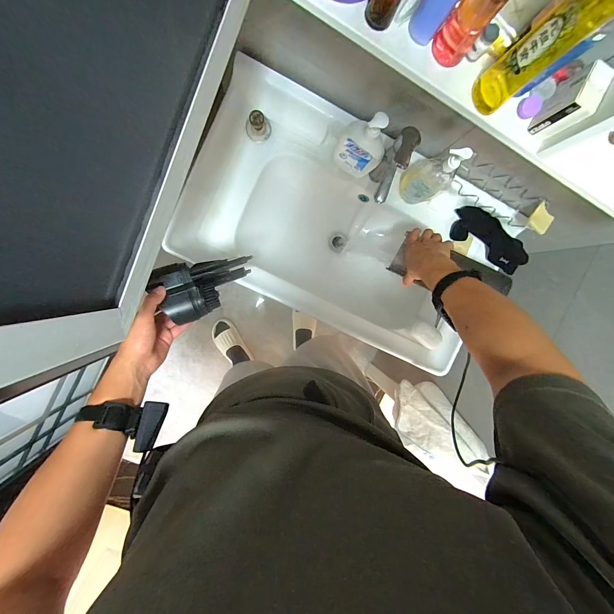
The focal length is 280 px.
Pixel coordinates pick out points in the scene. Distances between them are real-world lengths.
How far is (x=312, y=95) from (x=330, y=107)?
1.93 inches

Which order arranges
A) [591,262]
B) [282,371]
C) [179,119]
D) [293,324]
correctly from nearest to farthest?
[179,119]
[282,371]
[591,262]
[293,324]

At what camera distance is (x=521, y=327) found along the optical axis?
35.9 cm

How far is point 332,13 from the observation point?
363mm

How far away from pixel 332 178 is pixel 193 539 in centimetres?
79.1

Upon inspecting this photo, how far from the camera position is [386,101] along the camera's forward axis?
0.609 metres

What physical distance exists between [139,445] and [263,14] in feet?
2.659

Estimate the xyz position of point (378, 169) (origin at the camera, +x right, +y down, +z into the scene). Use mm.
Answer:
(178, -345, 708)

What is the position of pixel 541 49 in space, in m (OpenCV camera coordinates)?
(0.247, -0.271, 0.296)

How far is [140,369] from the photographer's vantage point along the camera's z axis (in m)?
0.443

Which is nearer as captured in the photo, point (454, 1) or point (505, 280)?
point (454, 1)

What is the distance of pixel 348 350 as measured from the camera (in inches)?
61.31

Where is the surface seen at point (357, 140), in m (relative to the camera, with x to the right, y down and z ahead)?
(0.111, -0.365, 0.619)

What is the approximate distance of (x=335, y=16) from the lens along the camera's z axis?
36.5 cm

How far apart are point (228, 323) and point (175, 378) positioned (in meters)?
0.402

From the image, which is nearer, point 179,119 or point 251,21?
point 179,119

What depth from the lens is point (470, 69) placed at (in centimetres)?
39.0

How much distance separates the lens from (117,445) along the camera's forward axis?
0.390m

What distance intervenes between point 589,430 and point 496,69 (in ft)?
1.424

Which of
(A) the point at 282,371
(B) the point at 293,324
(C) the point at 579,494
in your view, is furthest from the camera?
(B) the point at 293,324

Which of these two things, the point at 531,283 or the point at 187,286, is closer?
the point at 187,286

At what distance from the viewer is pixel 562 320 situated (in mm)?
731

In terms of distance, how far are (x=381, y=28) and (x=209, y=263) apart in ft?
1.349
